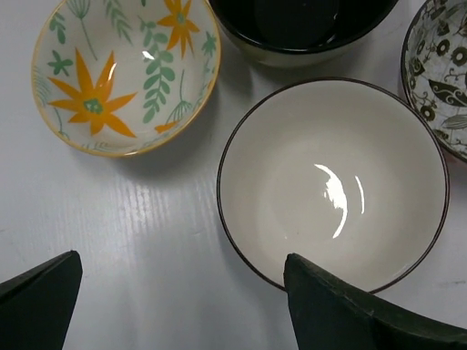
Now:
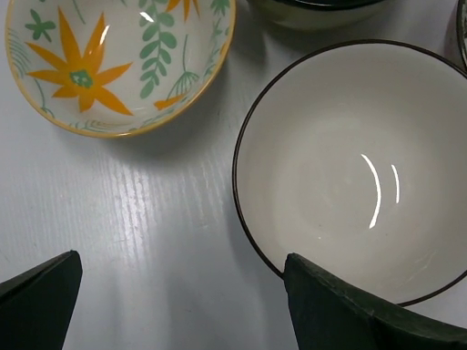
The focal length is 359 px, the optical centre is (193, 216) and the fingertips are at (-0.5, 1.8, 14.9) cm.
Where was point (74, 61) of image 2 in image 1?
[87, 91]
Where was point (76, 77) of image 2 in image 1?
[88, 105]
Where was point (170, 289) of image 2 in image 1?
[167, 288]
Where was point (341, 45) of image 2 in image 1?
[309, 80]
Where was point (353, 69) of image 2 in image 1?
[320, 101]
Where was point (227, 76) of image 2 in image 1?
[218, 105]
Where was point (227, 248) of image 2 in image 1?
[217, 253]
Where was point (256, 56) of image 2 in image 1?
[243, 88]
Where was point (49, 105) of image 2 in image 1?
[65, 129]
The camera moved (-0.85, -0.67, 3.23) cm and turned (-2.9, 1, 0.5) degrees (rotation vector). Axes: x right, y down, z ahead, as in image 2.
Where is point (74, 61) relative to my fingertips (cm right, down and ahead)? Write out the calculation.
Same point in image 1: (87, 91)
Lens distortion: small
Without the rotation = (87, 91) rotated by (2.9, -1, -0.5) degrees = (77, 70)
Parallax in y = 70 - 61 = 9 px, too small to triangulate
Depth by eye ~ 22.0 cm
Right of the camera = (x - centre x) * depth / focal length = (74 - 193) * 22.0 / 359 = -7.3 cm
Down from the camera = (y - centre y) * depth / focal length = (61 - 216) * 22.0 / 359 = -9.5 cm
From the fingertips = (right, down, depth) - fingertips = (-7.3, -9.5, 22.0) - (-0.5, 1.8, 14.9) = (-6.8, -11.3, 7.1) cm
Would the fingertips close on that exact spot? no
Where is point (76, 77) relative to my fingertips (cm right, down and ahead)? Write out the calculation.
Same point in image 1: (88, 105)
Lens distortion: small
Without the rotation = (88, 105) rotated by (2.9, -1, -0.5) degrees = (78, 85)
Parallax in y = 85 - 77 = 8 px, too small to triangulate
Depth by eye ~ 21.8 cm
Right of the camera = (x - centre x) * depth / focal length = (76 - 193) * 21.8 / 359 = -7.1 cm
Down from the camera = (y - centre y) * depth / focal length = (77 - 216) * 21.8 / 359 = -8.4 cm
From the fingertips = (right, down, depth) - fingertips = (-7.1, -8.4, 21.8) - (-0.5, 1.8, 14.9) = (-6.6, -10.2, 6.9) cm
Would the fingertips close on that exact spot? no
